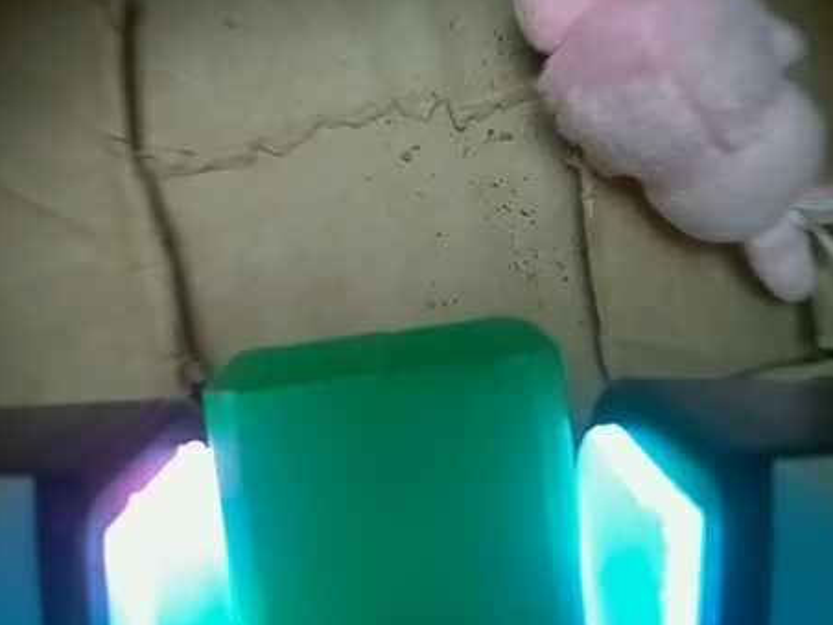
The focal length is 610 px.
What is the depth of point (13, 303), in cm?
15.3
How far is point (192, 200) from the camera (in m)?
0.158
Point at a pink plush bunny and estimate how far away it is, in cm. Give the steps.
Location: (675, 98)
Edge pixels: (645, 195), (799, 35)
Size in pixels = √((799 - 645)² + (195 - 35)²) = 222 px
Physical size ≈ 4.6 cm
Depth = focal length · physical size / size in pixels = 610 · 4.6 / 222 = 12.6 cm
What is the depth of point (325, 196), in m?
0.160
